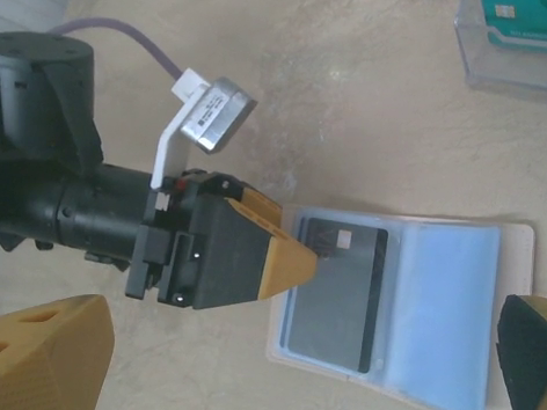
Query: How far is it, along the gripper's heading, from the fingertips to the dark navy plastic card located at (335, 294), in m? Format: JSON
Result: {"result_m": 0.153}
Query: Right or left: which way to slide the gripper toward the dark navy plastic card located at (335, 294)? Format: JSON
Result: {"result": "right"}
